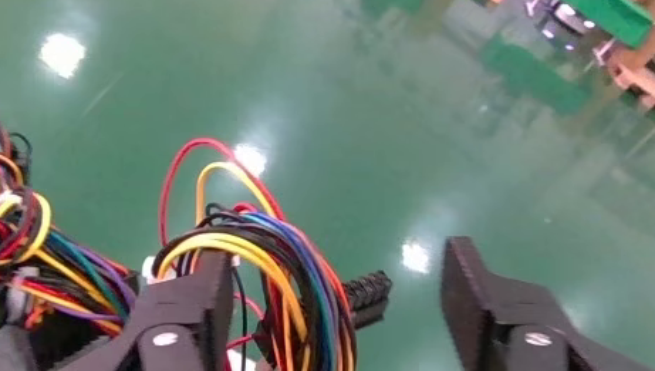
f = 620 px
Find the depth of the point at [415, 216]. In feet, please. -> 7
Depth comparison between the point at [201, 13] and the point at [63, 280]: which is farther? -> point at [201, 13]
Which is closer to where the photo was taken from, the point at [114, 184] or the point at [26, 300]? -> point at [26, 300]
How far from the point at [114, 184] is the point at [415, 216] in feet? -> 3
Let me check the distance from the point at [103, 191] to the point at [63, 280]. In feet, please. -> 5
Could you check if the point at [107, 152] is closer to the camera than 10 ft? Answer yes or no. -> Yes.
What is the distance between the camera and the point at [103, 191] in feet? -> 5
